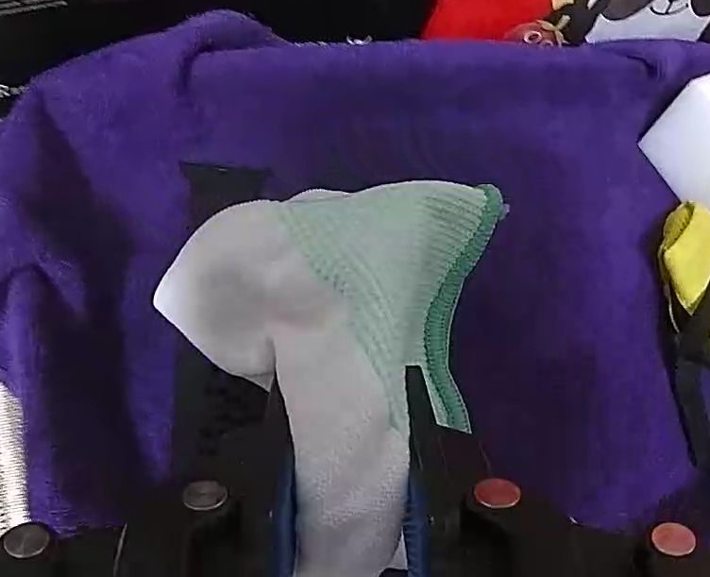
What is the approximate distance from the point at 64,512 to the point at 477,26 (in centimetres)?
23.0

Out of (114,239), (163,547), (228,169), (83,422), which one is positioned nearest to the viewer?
(163,547)

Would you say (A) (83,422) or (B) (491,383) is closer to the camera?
(A) (83,422)

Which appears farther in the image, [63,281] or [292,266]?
[63,281]

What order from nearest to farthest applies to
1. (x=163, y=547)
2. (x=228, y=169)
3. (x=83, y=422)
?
(x=163, y=547)
(x=83, y=422)
(x=228, y=169)

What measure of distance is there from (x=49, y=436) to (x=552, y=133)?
230 millimetres

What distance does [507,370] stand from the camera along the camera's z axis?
19.4 cm

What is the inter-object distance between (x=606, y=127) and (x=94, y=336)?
239 mm

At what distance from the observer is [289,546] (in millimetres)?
87

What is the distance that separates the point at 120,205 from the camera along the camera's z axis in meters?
0.179

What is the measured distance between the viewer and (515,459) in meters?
0.180

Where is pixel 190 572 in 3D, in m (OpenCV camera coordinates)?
(-0.021, 0.037, 0.067)

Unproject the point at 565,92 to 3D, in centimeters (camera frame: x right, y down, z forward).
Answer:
(9.6, -8.7, 23.9)

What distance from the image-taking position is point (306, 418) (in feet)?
0.342

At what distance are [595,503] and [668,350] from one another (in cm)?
7.5

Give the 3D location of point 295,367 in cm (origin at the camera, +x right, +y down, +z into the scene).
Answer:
(-1.1, 1.5, 11.0)

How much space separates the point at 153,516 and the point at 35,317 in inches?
3.23

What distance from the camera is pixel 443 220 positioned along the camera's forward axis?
0.130 metres

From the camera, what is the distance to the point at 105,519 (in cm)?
12.6

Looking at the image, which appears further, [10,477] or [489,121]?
[489,121]

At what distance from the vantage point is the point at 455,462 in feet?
0.301

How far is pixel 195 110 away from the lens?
0.182 meters

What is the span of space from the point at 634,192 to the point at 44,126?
24.6 cm
